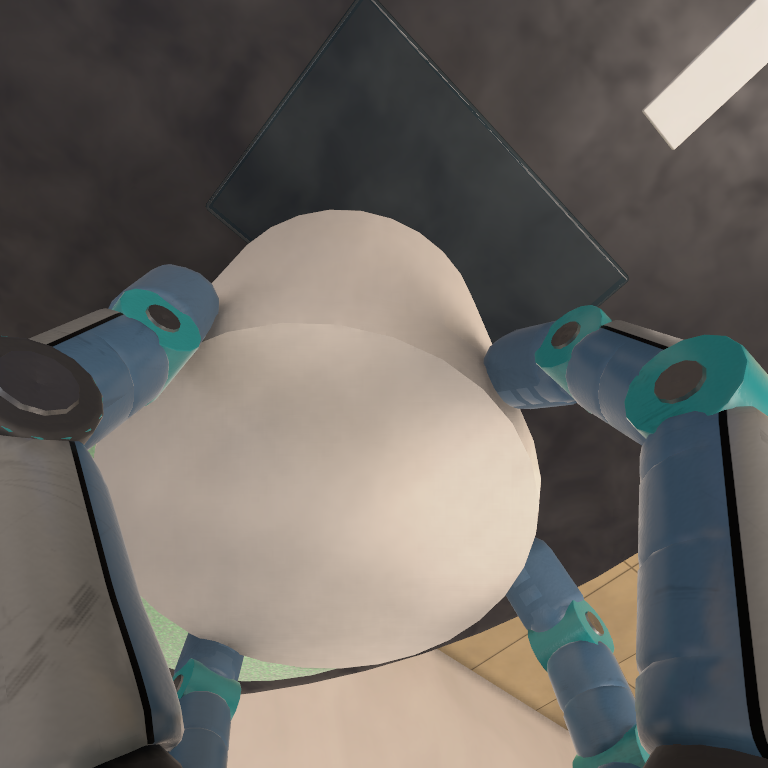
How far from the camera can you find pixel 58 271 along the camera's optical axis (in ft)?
1.019

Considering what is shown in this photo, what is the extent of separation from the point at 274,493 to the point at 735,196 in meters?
0.301

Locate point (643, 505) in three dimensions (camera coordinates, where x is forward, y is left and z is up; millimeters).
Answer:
(59, -28, -13)

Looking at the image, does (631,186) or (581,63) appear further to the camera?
(631,186)

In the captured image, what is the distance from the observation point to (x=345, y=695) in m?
1.247

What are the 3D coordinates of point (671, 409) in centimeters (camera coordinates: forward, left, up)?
(6.3, -3.3, -0.3)

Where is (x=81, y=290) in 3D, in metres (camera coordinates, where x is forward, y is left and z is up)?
(0.316, 0.175, 0.054)

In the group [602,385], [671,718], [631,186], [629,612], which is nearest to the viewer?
[671,718]

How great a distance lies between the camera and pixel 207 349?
9.9cm

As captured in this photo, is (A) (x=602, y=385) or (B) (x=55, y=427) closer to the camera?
(B) (x=55, y=427)

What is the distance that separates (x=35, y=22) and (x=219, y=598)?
28.3 centimetres

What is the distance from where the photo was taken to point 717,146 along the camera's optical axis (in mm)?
278

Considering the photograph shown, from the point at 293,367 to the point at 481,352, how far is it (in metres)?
0.041

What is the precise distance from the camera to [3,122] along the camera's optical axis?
0.901ft

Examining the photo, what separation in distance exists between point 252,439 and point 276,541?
0.085ft

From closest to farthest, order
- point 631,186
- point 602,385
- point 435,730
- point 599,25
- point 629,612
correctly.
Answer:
1. point 602,385
2. point 599,25
3. point 631,186
4. point 435,730
5. point 629,612

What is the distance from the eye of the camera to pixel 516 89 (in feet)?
0.875

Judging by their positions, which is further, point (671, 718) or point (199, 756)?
point (199, 756)

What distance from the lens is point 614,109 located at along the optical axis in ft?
0.887

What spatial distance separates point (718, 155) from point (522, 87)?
10.9cm

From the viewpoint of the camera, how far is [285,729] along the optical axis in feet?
3.562

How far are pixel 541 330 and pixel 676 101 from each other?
0.161 meters

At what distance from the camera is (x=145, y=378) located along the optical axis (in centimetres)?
7.6
